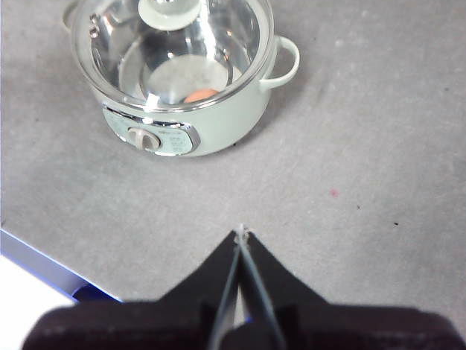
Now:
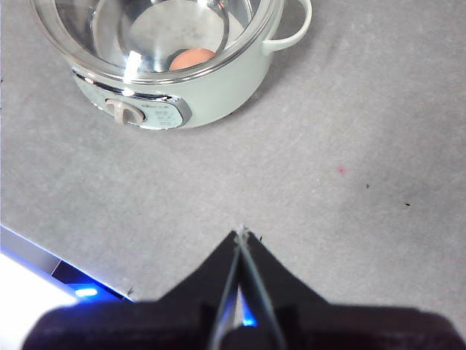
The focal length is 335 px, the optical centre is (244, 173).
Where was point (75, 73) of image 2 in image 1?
[105, 106]
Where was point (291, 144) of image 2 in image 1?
[288, 170]
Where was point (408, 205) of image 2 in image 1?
[396, 224]
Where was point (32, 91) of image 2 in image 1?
[62, 128]
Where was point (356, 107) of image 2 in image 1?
[344, 139]
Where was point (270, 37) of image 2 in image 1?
[266, 77]
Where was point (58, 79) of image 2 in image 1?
[86, 118]
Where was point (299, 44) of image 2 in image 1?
[292, 86]
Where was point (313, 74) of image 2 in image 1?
[306, 112]
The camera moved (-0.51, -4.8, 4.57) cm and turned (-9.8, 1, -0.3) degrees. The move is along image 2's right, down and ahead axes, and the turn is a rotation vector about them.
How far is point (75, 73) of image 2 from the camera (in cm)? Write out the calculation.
In image 1: (105, 106)
Lens distortion: small
With the camera's turn undone = (105, 106) rotated by (9.8, -1, 0.3) degrees = (91, 42)
Disparity in y = 42 - 73 = -31 px
Pixels from centre = 42 - 173 = -131 px
Depth = (focal length * move down - pixels from centre * move ahead) / disparity = (335 * (-4.8) - (-131) * 4.57) / (-31) = (-1608 - (-598.67)) / (-31) = -1009.33 / (-31) = 32.6 cm
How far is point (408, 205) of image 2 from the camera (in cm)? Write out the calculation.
In image 1: (396, 224)
Lens distortion: small
With the camera's turn undone = (396, 224) rotated by (9.8, -1, 0.3) degrees = (387, 167)
Disparity in y = 167 - 205 = -38 px
Pixels from centre = 167 - 173 = -6 px
Depth = (focal length * move down - pixels from centre * move ahead) / disparity = (335 * (-4.8) - (-6) * 4.57) / (-38) = (-1608 - (-27.42)) / (-38) = -1580.58 / (-38) = 41.6 cm
